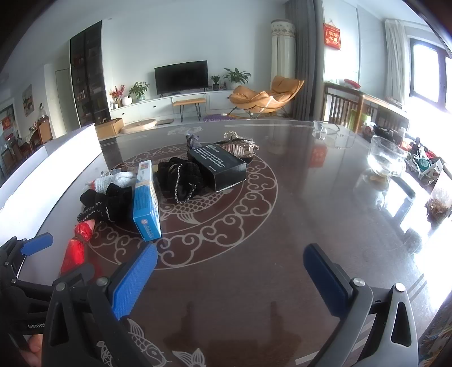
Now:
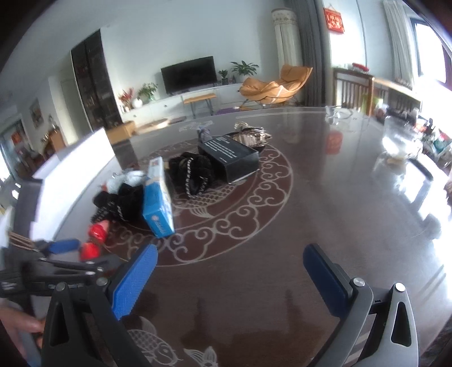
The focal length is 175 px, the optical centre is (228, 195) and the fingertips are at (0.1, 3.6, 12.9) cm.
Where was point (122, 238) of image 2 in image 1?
[108, 238]
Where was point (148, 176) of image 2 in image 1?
[137, 179]
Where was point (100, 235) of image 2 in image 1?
[87, 234]
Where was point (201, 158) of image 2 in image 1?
[191, 165]
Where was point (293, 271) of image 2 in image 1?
[276, 279]
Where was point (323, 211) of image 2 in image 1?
[305, 223]
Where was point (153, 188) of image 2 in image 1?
[143, 192]
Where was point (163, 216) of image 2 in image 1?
[152, 220]
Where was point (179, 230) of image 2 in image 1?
[166, 234]
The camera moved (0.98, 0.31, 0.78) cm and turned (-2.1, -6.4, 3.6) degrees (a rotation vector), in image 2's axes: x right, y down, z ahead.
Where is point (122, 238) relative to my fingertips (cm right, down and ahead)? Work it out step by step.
Match in image 1: (108, 238)
Lens distortion: too large to triangulate
Estimated depth ≈ 22.4 cm
Right of the camera ≈ -16.2 cm
Down from the camera ≈ 6.5 cm
From the fingertips = (right, down, depth) − fingertips = (-16.2, 6.5, 22.4) − (0.1, 3.6, 12.9) = (-16.3, 2.9, 9.5) cm
Would the fingertips close on that exact spot? no
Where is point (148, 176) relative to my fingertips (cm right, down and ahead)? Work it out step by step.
Match in image 1: (137, 179)
Lens distortion: too large to triangulate
Estimated depth ≈ 24.7 cm
Right of the camera ≈ -12.4 cm
Down from the camera ≈ -2.9 cm
From the fingertips = (right, down, depth) − fingertips = (-12.4, -2.9, 24.7) − (0.1, 3.6, 12.9) = (-12.5, -6.5, 11.8) cm
Would the fingertips close on that exact spot? no
